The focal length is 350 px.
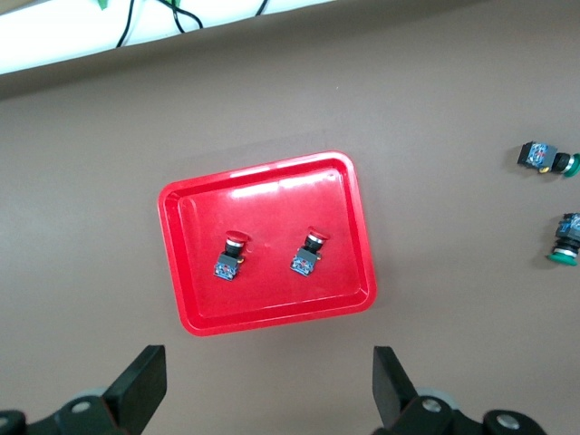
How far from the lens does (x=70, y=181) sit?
62.4 centimetres

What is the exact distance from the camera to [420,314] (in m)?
0.584

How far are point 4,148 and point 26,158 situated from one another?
4.6 cm

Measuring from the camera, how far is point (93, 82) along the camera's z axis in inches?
24.12

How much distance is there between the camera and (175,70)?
0.600m

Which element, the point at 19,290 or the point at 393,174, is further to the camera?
the point at 19,290

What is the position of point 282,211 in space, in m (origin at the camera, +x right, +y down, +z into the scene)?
(-0.018, -0.017, 0.597)

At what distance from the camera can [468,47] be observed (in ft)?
1.838

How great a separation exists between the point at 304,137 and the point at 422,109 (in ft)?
0.652

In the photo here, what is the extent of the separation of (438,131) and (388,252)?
0.213 meters

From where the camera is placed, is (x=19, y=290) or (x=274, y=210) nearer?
(x=274, y=210)

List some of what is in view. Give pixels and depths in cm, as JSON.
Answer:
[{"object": "red tray", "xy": [272, 196], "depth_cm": 59.7}]

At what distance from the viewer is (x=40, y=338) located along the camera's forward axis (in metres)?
0.640

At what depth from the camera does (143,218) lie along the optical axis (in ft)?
2.025

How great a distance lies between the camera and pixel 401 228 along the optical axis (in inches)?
22.93

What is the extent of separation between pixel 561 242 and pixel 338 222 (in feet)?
1.149

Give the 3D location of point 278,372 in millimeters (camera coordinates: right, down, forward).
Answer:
(-25, 261, 606)
